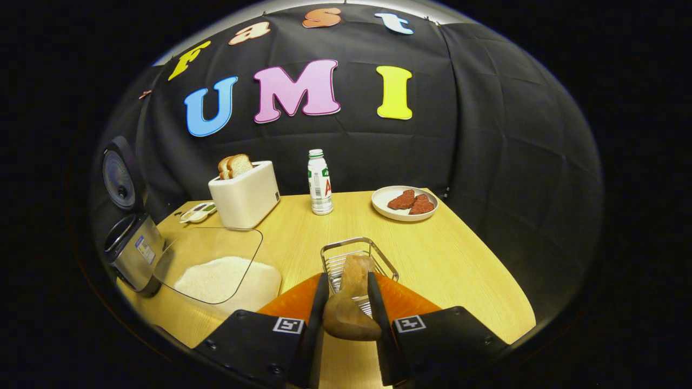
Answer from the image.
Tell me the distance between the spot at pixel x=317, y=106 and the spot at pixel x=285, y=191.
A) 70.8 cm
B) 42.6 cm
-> B)
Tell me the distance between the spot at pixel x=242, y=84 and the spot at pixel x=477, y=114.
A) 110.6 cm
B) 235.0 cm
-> A)
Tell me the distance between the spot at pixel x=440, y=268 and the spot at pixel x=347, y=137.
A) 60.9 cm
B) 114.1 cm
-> A)
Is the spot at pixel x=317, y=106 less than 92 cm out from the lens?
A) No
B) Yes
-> B)
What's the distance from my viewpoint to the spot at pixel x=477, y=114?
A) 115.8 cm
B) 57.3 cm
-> B)
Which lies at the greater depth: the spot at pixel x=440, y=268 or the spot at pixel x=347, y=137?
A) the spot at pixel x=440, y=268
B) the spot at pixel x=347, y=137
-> B)
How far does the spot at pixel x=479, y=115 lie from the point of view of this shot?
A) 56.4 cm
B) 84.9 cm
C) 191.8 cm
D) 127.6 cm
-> A)
